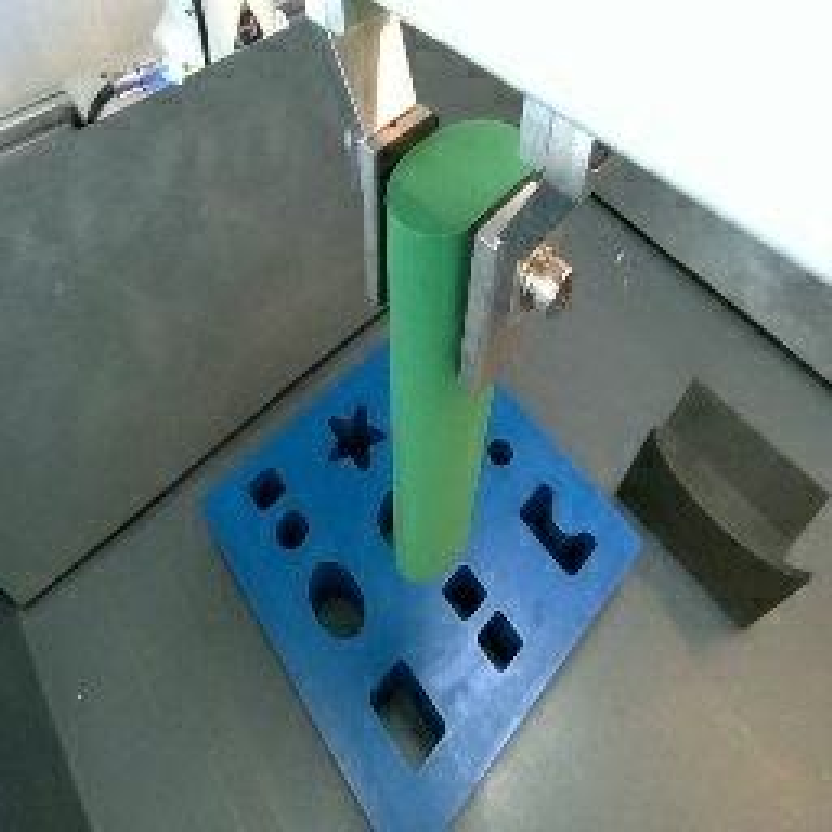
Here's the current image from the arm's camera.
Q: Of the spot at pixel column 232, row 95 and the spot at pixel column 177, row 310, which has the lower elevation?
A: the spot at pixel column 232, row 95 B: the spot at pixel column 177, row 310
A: B: the spot at pixel column 177, row 310
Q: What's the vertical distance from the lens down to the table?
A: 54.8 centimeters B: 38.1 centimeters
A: B: 38.1 centimeters
